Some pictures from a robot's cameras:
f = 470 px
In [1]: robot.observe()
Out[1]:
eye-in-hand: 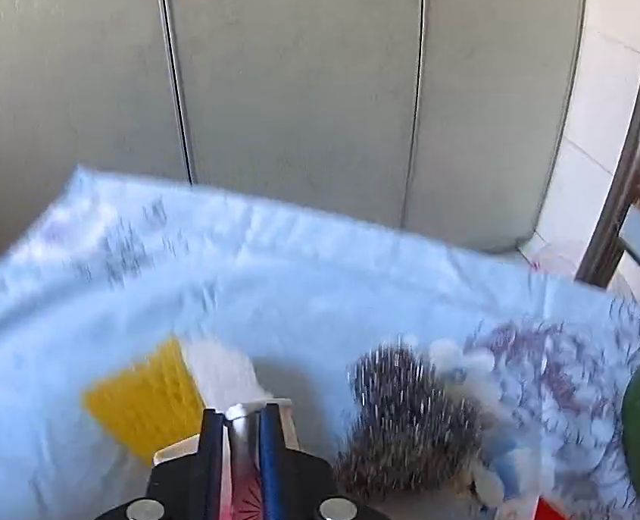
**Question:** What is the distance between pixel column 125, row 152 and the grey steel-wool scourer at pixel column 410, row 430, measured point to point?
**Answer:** roughly 0.650 m

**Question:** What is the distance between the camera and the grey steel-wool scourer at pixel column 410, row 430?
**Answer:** roughly 0.177 m

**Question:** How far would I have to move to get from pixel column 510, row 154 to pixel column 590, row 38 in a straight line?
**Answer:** roughly 0.313 m

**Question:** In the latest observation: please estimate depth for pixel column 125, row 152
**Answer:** roughly 0.676 m

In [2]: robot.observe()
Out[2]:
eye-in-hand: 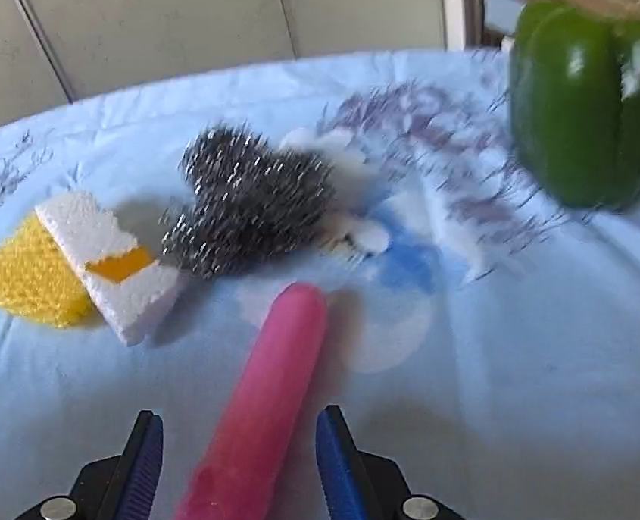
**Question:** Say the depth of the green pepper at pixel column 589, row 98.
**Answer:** roughly 0.146 m

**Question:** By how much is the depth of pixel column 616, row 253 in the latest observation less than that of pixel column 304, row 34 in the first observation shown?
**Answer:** 0.482 m

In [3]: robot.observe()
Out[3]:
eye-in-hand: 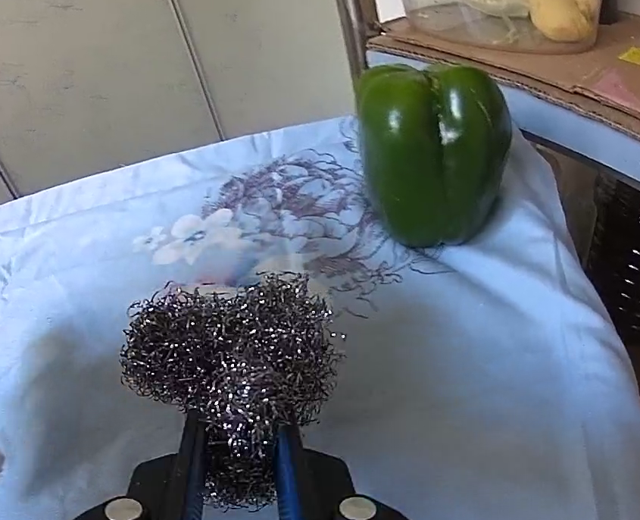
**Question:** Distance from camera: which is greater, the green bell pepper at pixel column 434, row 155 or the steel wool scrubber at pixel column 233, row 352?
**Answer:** the green bell pepper

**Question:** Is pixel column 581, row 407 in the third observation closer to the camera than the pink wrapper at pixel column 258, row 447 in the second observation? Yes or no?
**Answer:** no

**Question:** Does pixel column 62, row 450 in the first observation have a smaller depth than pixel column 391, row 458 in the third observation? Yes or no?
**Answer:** no

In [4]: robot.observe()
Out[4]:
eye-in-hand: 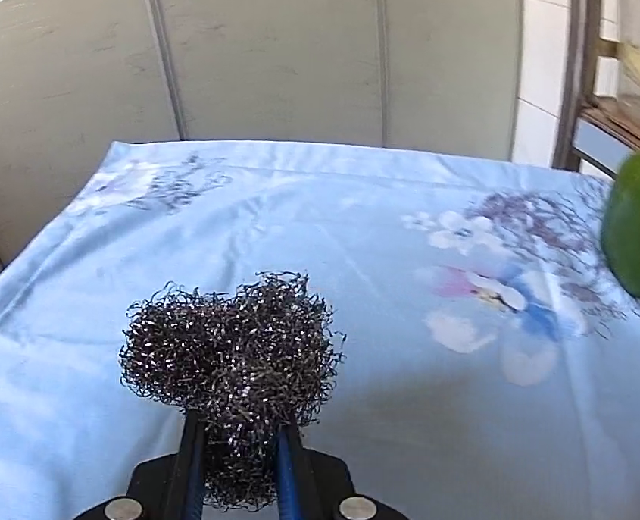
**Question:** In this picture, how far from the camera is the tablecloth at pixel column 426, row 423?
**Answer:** roughly 0.197 m

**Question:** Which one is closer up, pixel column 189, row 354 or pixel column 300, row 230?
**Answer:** pixel column 189, row 354

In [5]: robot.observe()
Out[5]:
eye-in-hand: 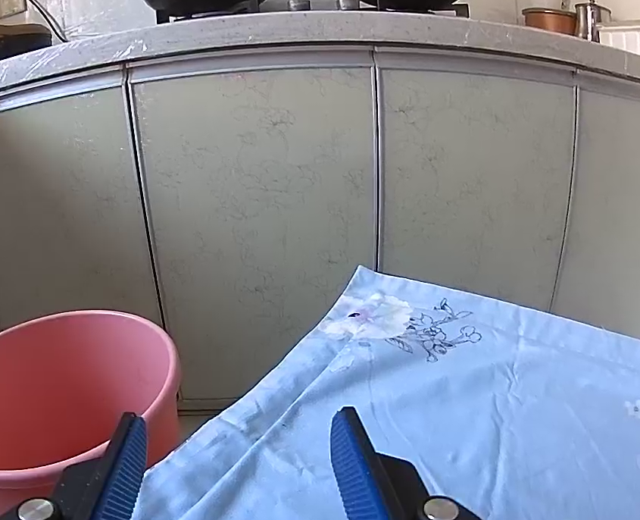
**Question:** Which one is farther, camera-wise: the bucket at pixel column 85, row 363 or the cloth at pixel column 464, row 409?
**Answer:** the bucket

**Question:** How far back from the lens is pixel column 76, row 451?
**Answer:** roughly 0.429 m

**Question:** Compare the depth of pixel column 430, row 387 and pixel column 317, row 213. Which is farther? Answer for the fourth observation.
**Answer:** pixel column 317, row 213

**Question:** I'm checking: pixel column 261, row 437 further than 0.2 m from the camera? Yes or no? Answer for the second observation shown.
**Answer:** no

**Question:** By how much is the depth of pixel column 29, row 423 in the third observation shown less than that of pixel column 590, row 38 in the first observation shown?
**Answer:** 0.554 m

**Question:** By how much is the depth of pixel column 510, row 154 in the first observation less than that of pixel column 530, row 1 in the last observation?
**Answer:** 0.192 m

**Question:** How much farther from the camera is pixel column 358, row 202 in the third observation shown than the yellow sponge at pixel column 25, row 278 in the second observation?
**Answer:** 0.083 m

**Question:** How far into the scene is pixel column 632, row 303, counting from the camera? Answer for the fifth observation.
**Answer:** roughly 0.939 m

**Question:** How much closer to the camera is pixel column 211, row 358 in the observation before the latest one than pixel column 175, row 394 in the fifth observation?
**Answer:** 0.184 m

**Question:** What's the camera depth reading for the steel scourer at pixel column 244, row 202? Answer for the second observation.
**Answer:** roughly 0.170 m

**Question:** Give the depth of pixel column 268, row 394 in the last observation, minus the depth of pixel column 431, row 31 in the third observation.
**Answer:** -0.051 m

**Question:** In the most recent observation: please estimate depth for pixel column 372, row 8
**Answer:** roughly 0.928 m

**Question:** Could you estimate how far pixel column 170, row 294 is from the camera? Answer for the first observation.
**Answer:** roughly 0.271 m

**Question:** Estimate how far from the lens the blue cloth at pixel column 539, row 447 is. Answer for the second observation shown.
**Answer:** roughly 0.122 m

